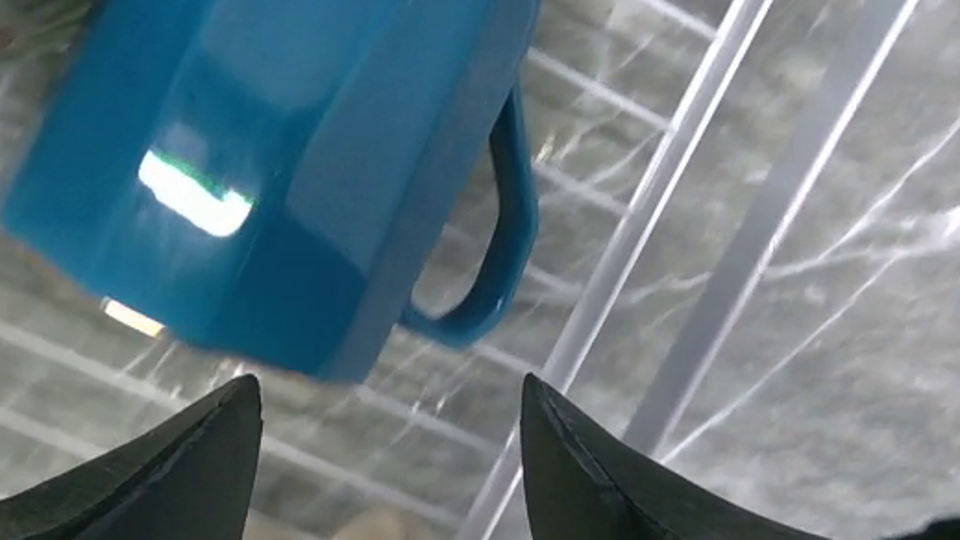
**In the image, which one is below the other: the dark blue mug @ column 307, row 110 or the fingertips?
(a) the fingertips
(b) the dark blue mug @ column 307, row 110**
a

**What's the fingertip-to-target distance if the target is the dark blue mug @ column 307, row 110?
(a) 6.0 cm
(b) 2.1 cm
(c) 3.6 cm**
a

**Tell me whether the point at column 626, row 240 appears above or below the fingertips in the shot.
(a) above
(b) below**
a

